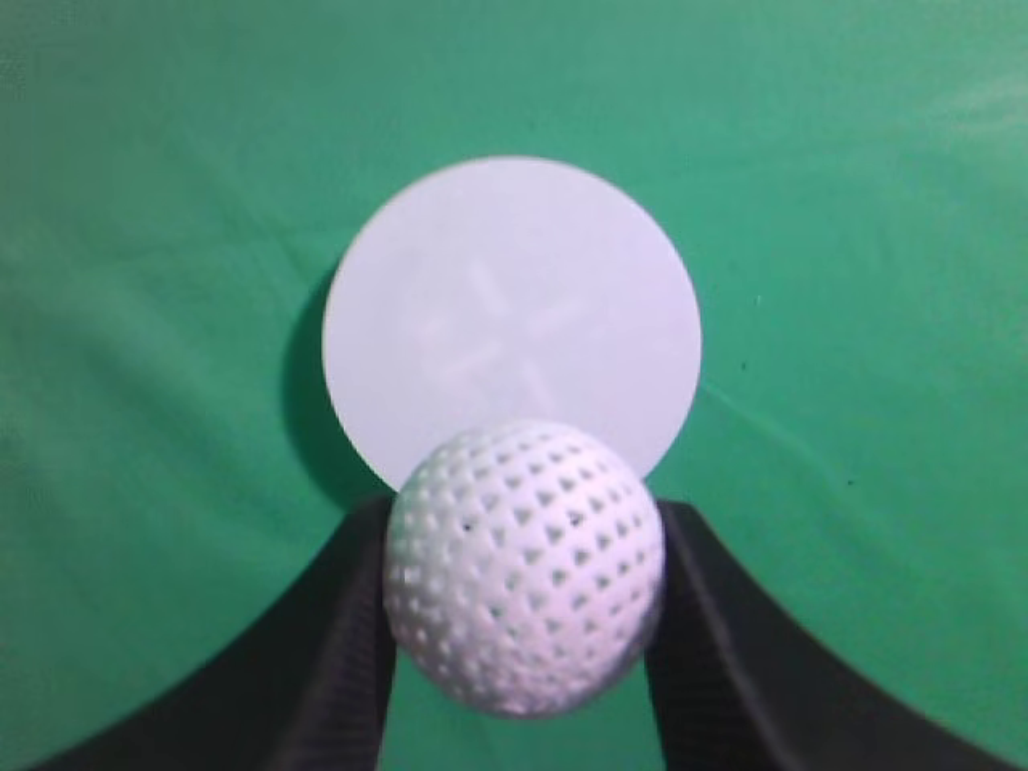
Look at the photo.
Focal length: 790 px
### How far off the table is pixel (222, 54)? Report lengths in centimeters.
0.0 centimetres.

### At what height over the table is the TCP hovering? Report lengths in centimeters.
12.8 centimetres.

